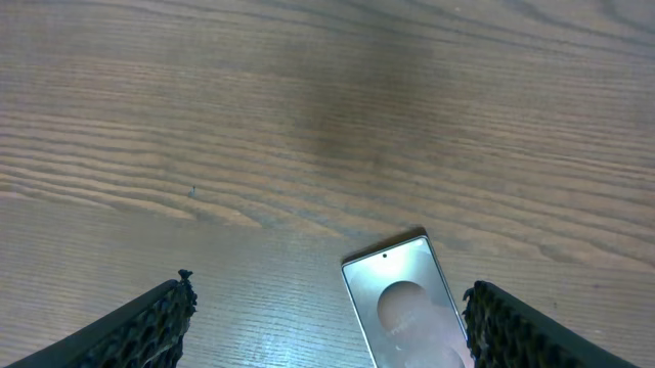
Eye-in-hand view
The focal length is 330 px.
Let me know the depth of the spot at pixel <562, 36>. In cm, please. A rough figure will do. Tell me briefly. Around 31 cm.
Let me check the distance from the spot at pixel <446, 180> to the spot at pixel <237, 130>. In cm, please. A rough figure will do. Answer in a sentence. The distance is about 19 cm.
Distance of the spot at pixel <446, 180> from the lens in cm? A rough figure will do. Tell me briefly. Roughly 29 cm.
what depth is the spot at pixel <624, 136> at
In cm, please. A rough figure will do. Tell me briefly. Around 30 cm.
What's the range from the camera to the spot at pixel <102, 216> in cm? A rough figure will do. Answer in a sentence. That's 30 cm.
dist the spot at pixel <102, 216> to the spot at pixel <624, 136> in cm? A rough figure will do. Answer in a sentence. That's roughly 48 cm.
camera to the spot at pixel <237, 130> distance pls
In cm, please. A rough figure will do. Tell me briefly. Close to 31 cm.
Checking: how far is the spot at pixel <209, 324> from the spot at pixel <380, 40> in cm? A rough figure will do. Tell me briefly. Roughly 30 cm in a straight line.
